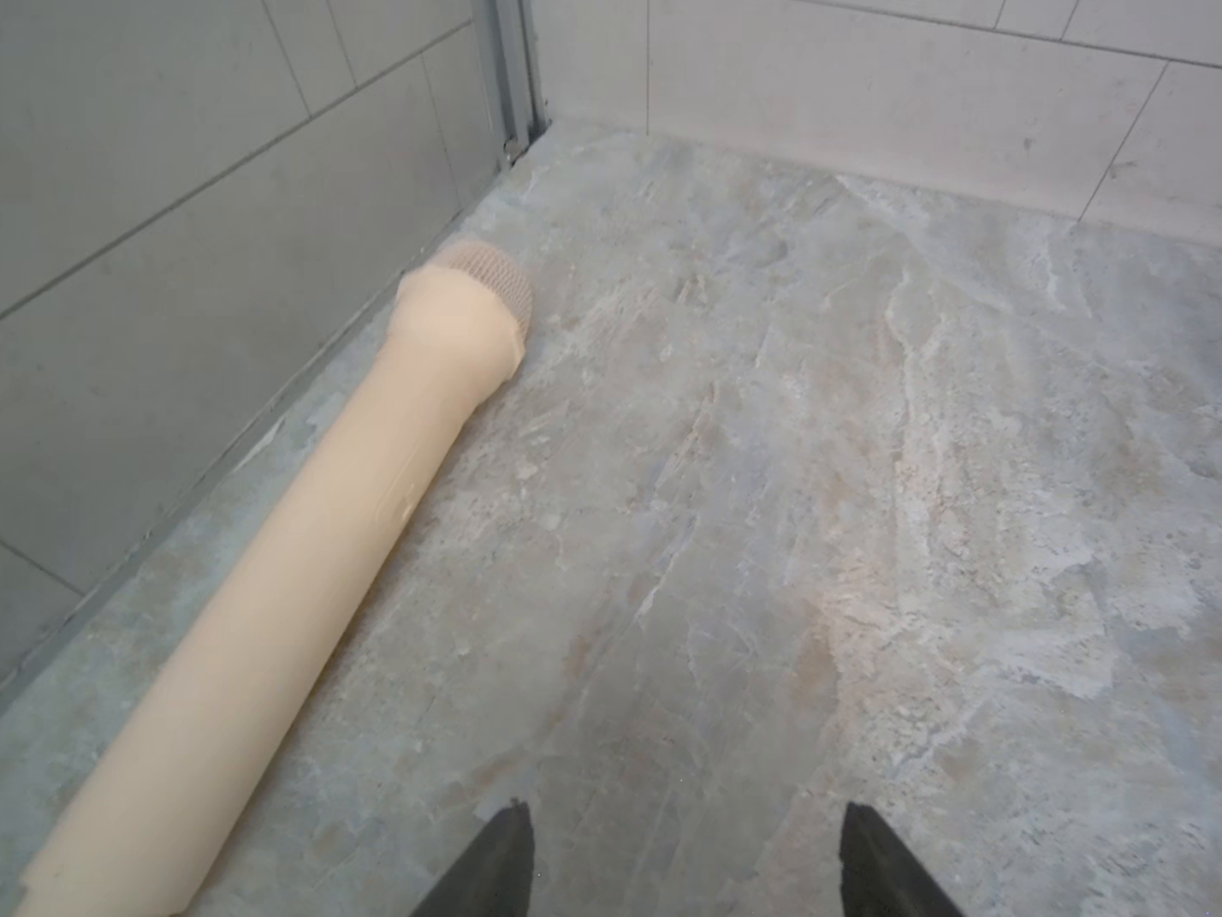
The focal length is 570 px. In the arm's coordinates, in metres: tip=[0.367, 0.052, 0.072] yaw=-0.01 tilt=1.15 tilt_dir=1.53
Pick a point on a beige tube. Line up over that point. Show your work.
Beige tube: at (249, 626)
Where the gripper would land: (665, 896)
Error right in the image ~ -0.111 m
Error up in the image ~ 0.053 m
Image right, in the arm's axes = (cos(yaw), sin(yaw)) = (cos(-0.01), sin(-0.01)) = (1.000, -0.010)
Image up, in the arm's axes = (-sin(yaw), cos(yaw)) = (0.010, 1.000)
Move = error right * image right + error up * image up = -0.111 * (1.000, -0.010) + 0.053 * (0.010, 1.000) = (-0.110, 0.054) m
New position = tip + move = (0.367, 0.052) + (-0.110, 0.054) = (0.257, 0.106) m
Length of the move = sqrt((-0.110)**2 + 0.054**2) = 0.123 m
Lined up before the move (within 0.02 m)? 0.123 >= 0.02, so no
